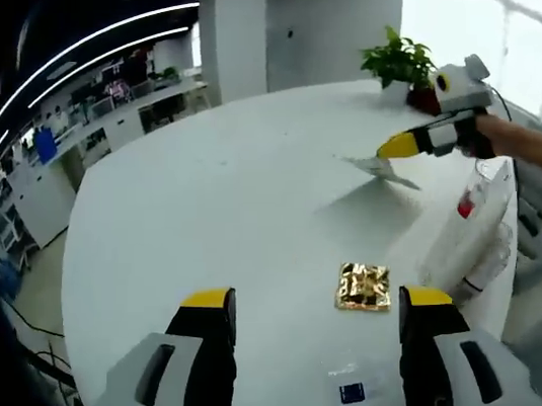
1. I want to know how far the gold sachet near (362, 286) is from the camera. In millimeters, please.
Looks like 223 mm.
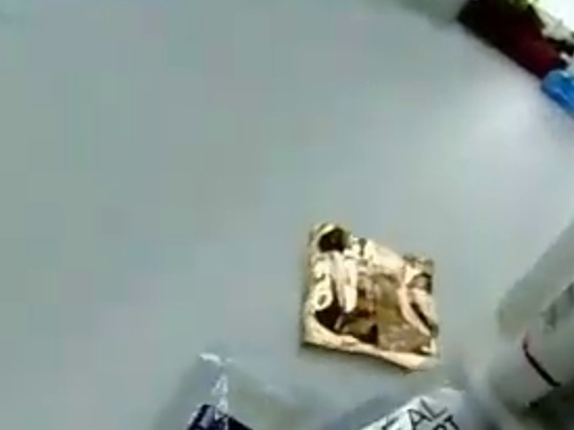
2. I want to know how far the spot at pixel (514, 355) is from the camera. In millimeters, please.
Looks like 153 mm.
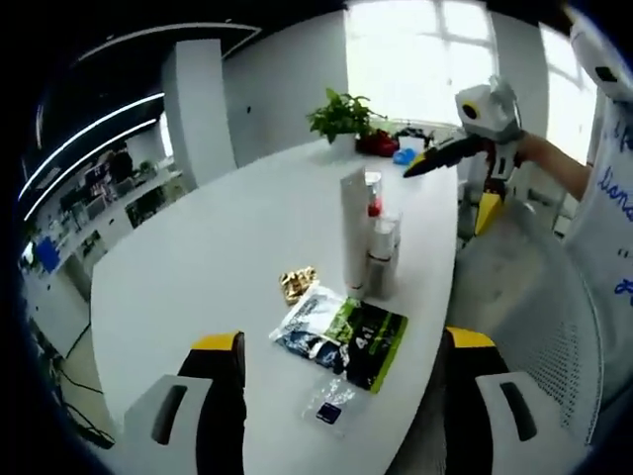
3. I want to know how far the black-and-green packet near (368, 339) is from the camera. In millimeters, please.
Looks like 247 mm.
